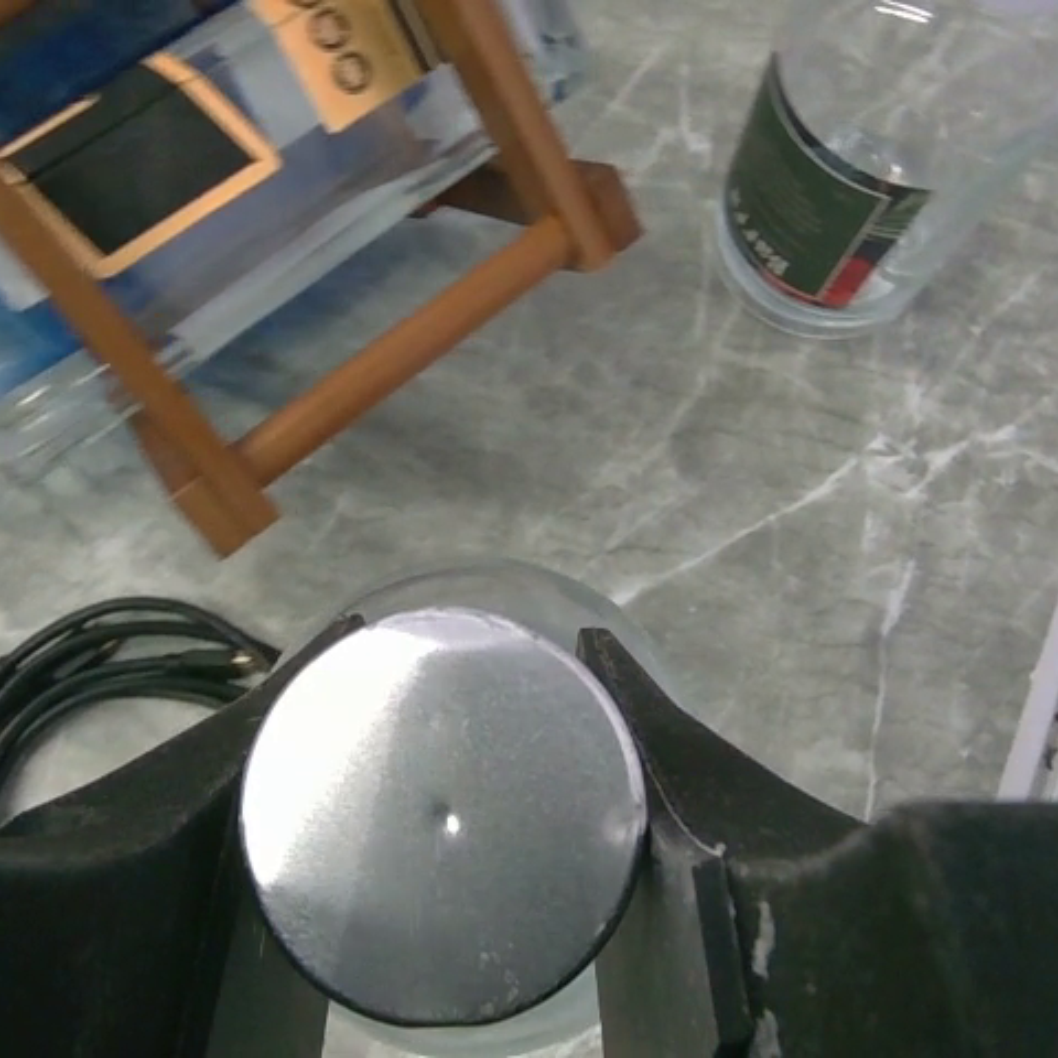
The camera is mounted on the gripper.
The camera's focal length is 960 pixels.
[request] Comparing closeness to the camera, which of these claims is a mistake: the bottle at column 913, row 98 is nearer or the silver cap at column 439, row 781 is nearer?
[reply] the bottle is nearer
[request] If you traced a finger across the picture starting from its right side, would it hit the bottle at column 913, row 98 after the silver cap at column 439, row 781?
[reply] no
[request] To bring the silver cap at column 439, row 781 into the middle of the view after focusing on the bottle at column 913, row 98, should I tell the operator to pan left or right?
[reply] left
[request] Suppose the bottle at column 913, row 98 and the silver cap at column 439, row 781 were shifted, keeping their distances from the camera, so it looked straight through both. Which would be in front, the silver cap at column 439, row 781 or the bottle at column 913, row 98?
[reply] the silver cap
